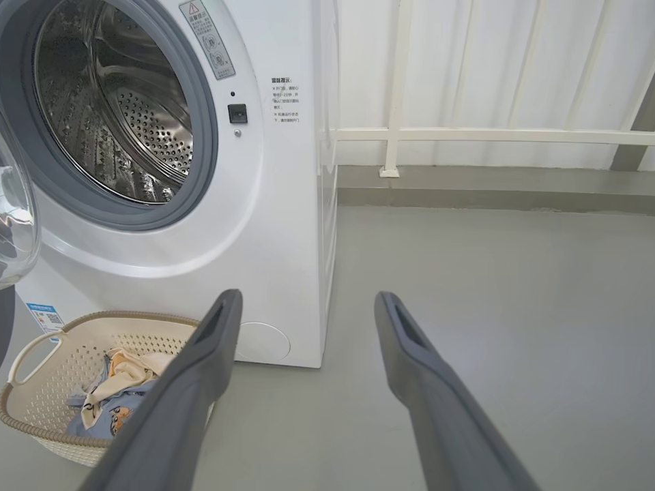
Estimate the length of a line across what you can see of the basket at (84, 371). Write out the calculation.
True size: about 21.7 cm
Opposite edges: (35, 438), (129, 312)
Size in pixels = sqrt((129 - 35)^2 + (438 - 312)^2) = 157 px
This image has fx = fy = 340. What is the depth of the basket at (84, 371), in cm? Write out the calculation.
Depth = focal length * true size / size in pixels = 340 * 21.7 / 157 = 47.0 cm
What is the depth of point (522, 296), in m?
0.736
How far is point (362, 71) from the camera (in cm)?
106.2
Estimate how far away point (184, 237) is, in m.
0.493
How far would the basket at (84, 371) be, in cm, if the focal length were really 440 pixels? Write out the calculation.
Depth = focal length * true size / size in pixels = 440 * 21.7 / 157 = 60.8 cm
